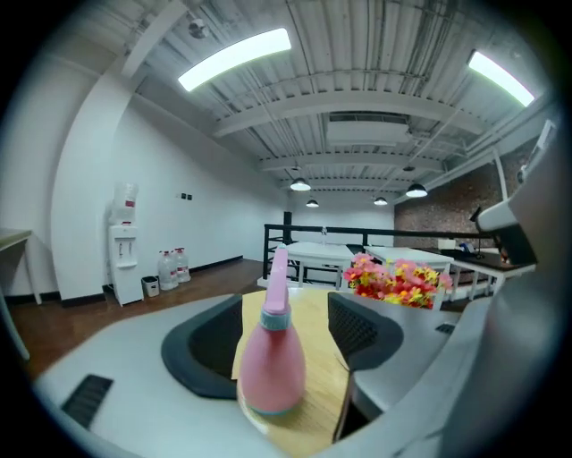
the surface at (343, 264) camera depth	1.0 metres
the surface at (214, 245) depth	2.8 metres
distance from camera to the surface at (405, 209)	4.9 metres
camera-to-surface at (220, 173) distance	2.8 metres
the surface at (251, 178) vs the surface at (241, 114) depth delta	1.9 metres
measured distance the surface at (251, 178) to the surface at (220, 173)	1.3 metres
line length the surface at (405, 209) to the surface at (342, 208)	3.0 metres
the surface at (342, 208) depth value	5.7 metres
